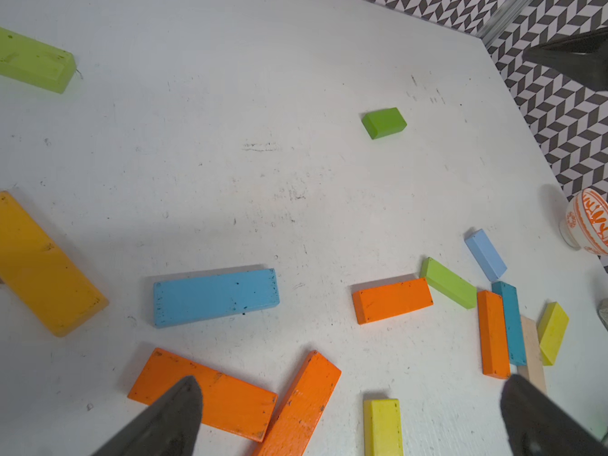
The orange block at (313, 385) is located 16 cm from the end effector's fingertips.
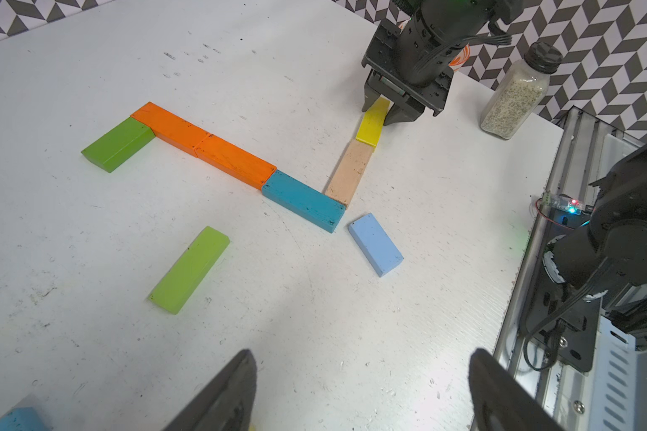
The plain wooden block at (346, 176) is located 25 cm from the end effector's fingertips.
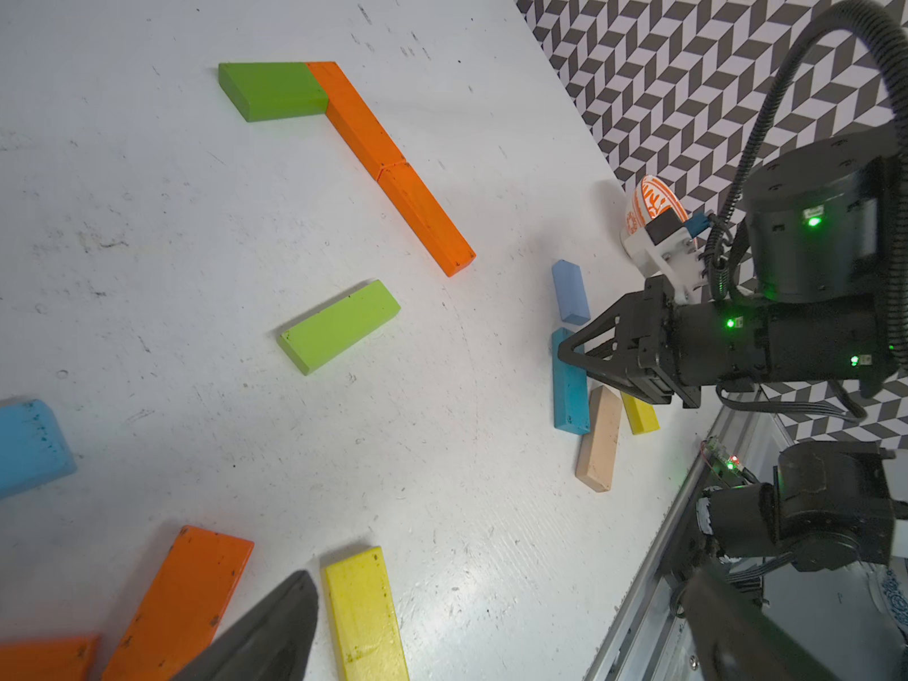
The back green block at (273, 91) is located 32 cm from the end effector's fingertips.
